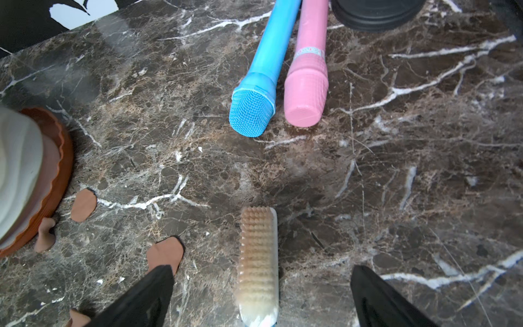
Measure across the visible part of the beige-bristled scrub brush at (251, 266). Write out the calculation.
Actual span ≈ 4.1 cm
Edge pixels: (237, 266), (278, 266)
Span in the image = 278 - 237 = 41 px
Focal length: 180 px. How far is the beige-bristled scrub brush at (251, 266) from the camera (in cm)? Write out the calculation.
Depth = focal length · actual span / span in the image = 180 · 4.1 / 41 = 18.0 cm
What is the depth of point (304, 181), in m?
0.196
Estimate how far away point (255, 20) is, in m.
0.277
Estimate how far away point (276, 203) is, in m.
0.196
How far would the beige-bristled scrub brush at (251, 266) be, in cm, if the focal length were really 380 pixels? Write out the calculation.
Depth = focal length · actual span / span in the image = 380 · 4.1 / 41 = 38.0 cm
